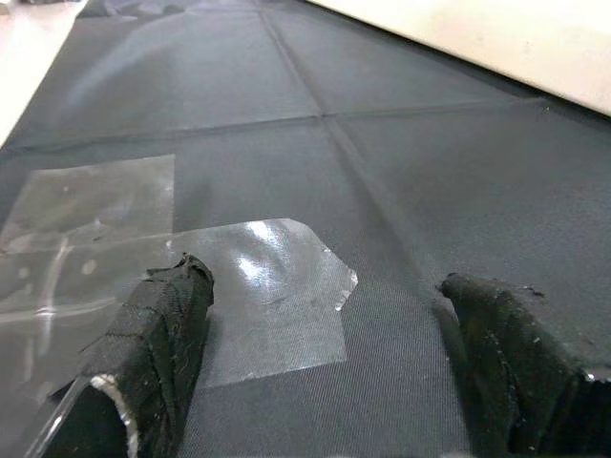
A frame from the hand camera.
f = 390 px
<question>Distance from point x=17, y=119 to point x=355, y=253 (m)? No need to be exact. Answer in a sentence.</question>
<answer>Point x=17, y=119 lies at a distance from point x=355, y=253 of about 0.21 metres.</answer>
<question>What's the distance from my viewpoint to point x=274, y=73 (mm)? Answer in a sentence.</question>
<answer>The range from the camera to point x=274, y=73 is 262 millimetres.</answer>
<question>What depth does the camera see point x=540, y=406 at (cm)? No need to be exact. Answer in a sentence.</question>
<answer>The camera is separated from point x=540, y=406 by 6 centimetres.</answer>
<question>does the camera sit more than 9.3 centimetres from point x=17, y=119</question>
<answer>Yes.</answer>
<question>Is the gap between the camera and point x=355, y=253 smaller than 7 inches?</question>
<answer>Yes.</answer>
